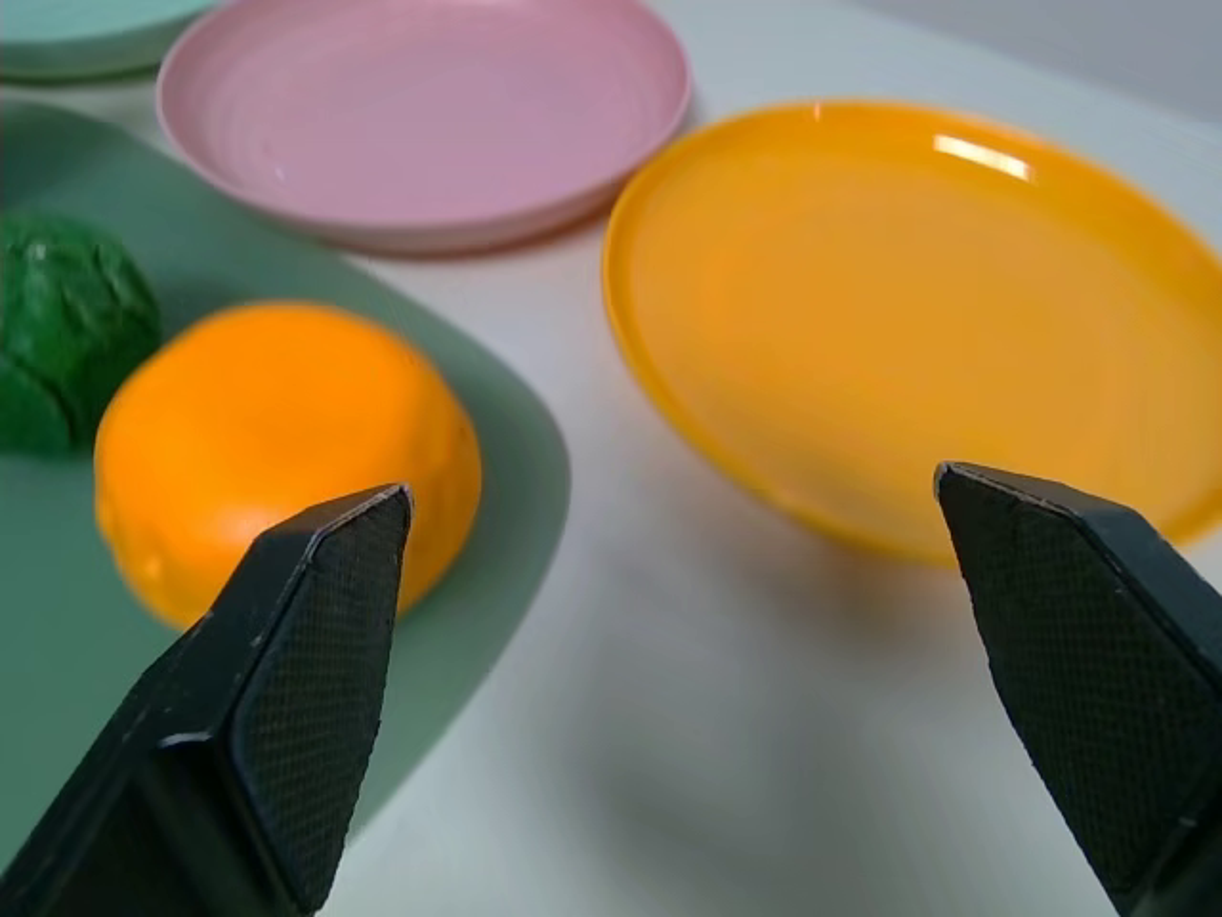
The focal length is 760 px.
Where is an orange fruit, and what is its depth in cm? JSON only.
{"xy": [277, 409], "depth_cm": 14.1}
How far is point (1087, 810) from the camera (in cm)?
7.2
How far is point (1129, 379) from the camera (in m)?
0.240
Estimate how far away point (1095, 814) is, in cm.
7.1
